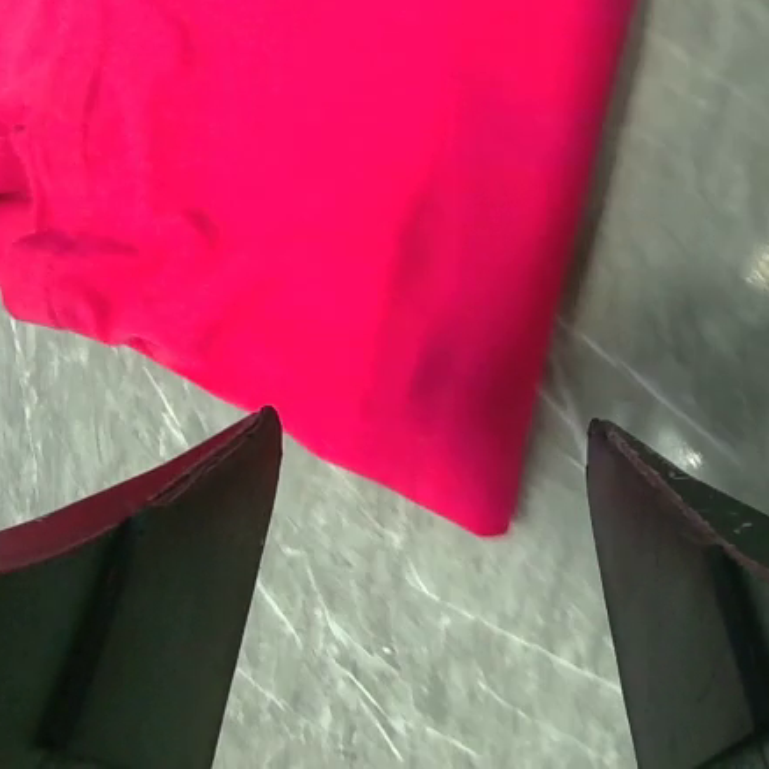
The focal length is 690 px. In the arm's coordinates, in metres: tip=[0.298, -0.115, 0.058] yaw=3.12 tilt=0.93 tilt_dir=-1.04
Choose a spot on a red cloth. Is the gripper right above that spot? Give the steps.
Red cloth: at (273, 158)
Going straight down, the gripper lands at: (535, 401)
Offset right in the picture: about -0.097 m
Offset up in the picture: about 0.071 m
Picture right, in the arm's axes = (cos(yaw), sin(yaw)) = (cos(3.12), sin(3.12)) = (-1.000, 0.022)
Picture up, in the arm's axes = (-sin(yaw), cos(yaw)) = (-0.022, -1.000)
Move = offset right * picture right + offset up * picture up = -0.097 * (-1.000, 0.022) + 0.071 * (-0.022, -1.000) = (0.095, -0.073) m
New position = tip + move = (0.298, -0.115) + (0.095, -0.073) = (0.393, -0.188) m
Length of the move = sqrt(0.095^2 + (-0.073)^2) = 0.120 m
Lined up (within 0.02 m)? 0.120 >= 0.02, so no
